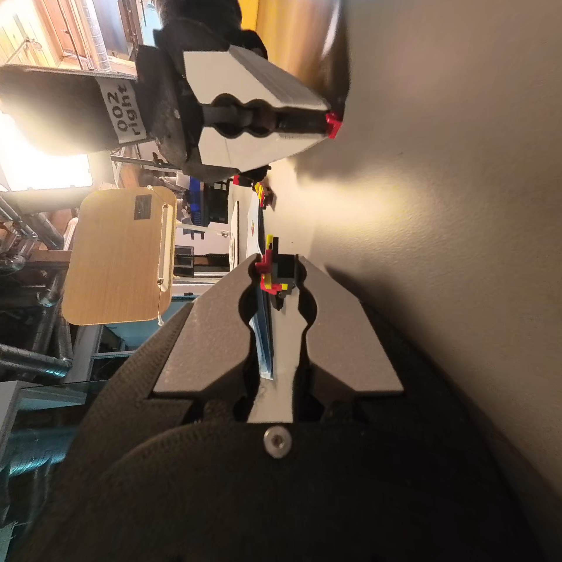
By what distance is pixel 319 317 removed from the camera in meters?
0.088

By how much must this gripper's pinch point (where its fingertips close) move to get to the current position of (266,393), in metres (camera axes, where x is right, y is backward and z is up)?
(-0.017, -0.124, -0.147)

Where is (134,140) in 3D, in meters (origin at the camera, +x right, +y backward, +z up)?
(-0.120, -0.194, 0.115)

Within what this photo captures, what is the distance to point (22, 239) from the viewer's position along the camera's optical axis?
2.612m

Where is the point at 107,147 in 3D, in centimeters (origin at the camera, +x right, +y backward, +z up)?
(-12.9, -17.5, 9.9)

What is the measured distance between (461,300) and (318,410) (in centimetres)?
11.6

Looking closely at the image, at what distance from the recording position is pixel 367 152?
10.6 centimetres

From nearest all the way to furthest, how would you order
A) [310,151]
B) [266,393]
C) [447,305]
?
[447,305] < [310,151] < [266,393]

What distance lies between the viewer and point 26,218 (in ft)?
8.362

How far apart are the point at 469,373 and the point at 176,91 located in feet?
0.723

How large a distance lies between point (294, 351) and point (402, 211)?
139mm

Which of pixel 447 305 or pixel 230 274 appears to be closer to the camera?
pixel 447 305

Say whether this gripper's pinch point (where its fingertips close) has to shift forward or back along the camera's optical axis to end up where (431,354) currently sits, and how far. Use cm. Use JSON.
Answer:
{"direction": "back", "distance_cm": 7.8}

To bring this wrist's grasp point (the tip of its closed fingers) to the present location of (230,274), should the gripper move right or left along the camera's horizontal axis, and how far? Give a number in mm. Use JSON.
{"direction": "left", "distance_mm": 24}

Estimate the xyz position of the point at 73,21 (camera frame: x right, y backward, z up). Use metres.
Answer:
(-3.527, -4.005, 4.412)

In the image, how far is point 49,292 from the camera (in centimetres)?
273.1

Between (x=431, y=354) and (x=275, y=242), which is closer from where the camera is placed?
(x=431, y=354)

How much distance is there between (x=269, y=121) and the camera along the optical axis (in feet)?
0.522

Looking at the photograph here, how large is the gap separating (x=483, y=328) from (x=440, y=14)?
9.5 centimetres

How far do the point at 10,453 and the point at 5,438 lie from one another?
100.1 centimetres

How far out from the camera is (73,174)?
32.82 inches

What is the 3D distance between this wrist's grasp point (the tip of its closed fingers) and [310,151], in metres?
0.080

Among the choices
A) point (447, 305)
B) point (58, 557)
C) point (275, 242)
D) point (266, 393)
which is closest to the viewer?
point (58, 557)

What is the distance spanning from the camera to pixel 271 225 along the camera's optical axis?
0.265 m

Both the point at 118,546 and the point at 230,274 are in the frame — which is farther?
the point at 230,274

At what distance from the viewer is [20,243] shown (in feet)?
8.414

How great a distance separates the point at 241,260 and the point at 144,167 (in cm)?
480.8
